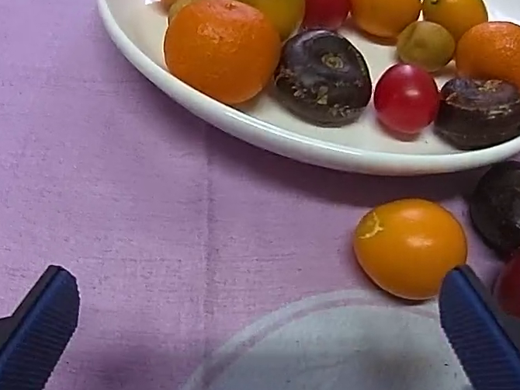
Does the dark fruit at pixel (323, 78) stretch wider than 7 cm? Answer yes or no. No
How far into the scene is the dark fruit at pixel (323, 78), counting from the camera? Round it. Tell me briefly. Around 19 cm.
